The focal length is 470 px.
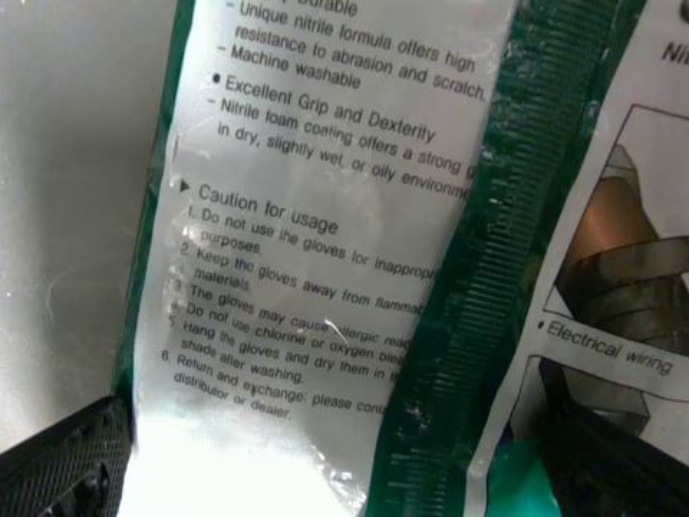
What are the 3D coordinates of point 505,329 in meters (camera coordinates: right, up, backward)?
(0.030, -0.013, -0.088)

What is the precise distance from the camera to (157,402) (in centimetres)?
9.2

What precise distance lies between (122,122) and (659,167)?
0.097 m

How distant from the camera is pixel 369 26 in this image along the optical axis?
0.076 metres

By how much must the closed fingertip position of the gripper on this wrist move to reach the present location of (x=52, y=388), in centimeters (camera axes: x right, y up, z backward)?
(-5.8, 0.6, -0.1)

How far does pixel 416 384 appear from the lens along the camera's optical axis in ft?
0.296

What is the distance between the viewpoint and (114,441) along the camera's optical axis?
90mm

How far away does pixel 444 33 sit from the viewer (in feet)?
0.251

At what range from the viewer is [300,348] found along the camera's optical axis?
88 millimetres

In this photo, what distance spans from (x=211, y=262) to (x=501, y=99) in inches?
2.28

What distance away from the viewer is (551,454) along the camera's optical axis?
92 mm

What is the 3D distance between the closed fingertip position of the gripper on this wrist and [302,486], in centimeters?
1.5

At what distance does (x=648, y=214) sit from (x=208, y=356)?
85 mm

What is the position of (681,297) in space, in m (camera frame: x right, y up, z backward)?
(0.062, -0.007, -0.087)

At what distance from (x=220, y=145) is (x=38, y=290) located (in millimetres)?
49

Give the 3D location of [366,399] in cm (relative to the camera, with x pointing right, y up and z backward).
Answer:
(0.4, -2.8, -9.1)

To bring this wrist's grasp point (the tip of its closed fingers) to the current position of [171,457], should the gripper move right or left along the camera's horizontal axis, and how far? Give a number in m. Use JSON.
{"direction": "left", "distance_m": 0.032}

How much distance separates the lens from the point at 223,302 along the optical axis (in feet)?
0.284

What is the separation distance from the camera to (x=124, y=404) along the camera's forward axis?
94 mm

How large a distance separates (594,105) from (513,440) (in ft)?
0.213

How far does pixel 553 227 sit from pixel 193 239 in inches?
2.58
